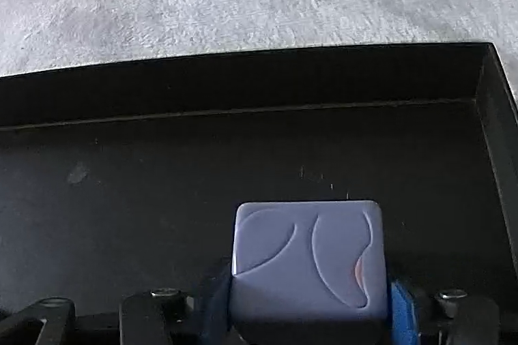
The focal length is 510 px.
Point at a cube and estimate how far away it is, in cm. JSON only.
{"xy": [308, 268], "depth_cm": 11.7}
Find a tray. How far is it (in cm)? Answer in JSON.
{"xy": [516, 136], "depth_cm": 16.6}
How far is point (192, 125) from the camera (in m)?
0.214
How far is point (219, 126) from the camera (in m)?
0.213
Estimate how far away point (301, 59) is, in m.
0.199
